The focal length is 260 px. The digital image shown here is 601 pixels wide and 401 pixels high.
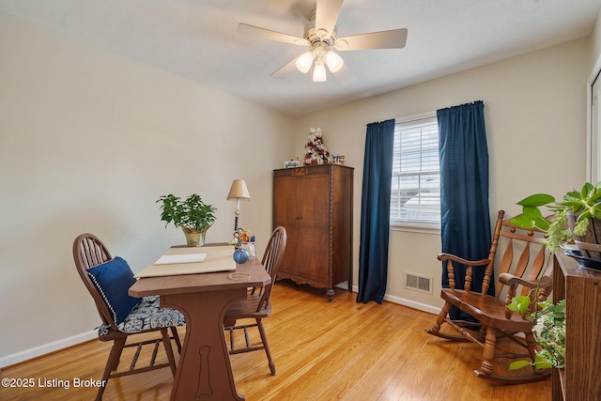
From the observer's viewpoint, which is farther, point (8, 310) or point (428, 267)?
point (428, 267)

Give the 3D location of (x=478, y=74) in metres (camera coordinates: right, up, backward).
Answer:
(1.68, 1.19, -2.45)

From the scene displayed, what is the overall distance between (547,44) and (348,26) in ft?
5.43

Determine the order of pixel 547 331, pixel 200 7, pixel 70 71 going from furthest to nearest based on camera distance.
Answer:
pixel 70 71 > pixel 200 7 > pixel 547 331

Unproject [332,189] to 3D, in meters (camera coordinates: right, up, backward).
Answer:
(0.37, 0.13, -2.98)

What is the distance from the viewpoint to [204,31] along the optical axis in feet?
6.56

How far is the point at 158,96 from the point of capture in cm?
259

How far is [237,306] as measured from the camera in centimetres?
175

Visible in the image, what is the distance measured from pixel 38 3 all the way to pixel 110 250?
184 centimetres

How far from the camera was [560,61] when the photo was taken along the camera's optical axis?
208 centimetres

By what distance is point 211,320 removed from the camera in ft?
4.48

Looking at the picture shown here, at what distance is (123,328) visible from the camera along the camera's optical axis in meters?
1.40

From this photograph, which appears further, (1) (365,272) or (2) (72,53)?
(1) (365,272)

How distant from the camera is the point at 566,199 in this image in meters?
0.79

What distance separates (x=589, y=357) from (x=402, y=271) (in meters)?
2.30

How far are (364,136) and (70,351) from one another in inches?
137

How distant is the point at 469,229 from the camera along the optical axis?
7.86 ft

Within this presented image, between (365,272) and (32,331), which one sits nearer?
(32,331)

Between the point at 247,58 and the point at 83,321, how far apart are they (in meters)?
2.66

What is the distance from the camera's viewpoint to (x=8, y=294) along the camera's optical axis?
6.07ft

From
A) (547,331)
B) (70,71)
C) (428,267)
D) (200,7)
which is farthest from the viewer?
(428,267)

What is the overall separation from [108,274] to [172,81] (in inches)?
81.4

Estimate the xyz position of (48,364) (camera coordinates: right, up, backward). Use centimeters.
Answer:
(-179, -117, -184)
